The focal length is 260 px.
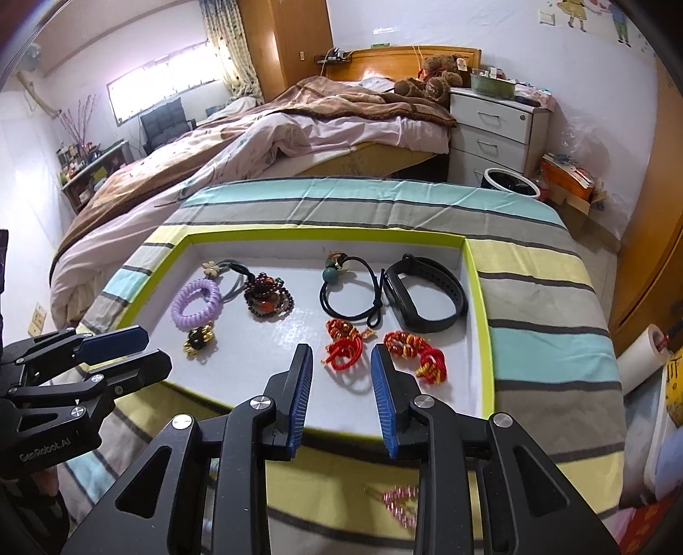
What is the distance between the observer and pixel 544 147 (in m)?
0.885

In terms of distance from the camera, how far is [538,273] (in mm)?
193

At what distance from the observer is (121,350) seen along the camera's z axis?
0.430 ft

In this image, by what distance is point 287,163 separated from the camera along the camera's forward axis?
29.85 inches

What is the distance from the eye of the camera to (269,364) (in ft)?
0.561

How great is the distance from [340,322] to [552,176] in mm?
1320

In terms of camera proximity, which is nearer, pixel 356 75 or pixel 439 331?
pixel 439 331

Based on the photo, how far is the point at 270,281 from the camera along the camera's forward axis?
0.204 meters

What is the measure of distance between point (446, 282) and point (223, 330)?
17.8cm

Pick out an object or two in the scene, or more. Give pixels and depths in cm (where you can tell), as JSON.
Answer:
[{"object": "striped cloth", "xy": [551, 359], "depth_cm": 13.8}, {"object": "black band", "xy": [425, 295]}, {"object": "tray", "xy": [478, 299], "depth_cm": 15.2}, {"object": "pink clip", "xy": [399, 504], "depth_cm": 10.1}]

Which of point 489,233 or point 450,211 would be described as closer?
point 489,233

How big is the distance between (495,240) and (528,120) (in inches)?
36.91

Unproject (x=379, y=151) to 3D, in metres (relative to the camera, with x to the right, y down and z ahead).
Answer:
(0.151, -0.512, 0.893)

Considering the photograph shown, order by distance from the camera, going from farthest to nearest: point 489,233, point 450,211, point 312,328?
point 450,211
point 489,233
point 312,328

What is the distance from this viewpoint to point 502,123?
76.4 centimetres

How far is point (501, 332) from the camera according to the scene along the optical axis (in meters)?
0.163

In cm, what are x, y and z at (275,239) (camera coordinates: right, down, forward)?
(-5.9, -4.4, 23.5)

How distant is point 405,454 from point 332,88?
202.6cm
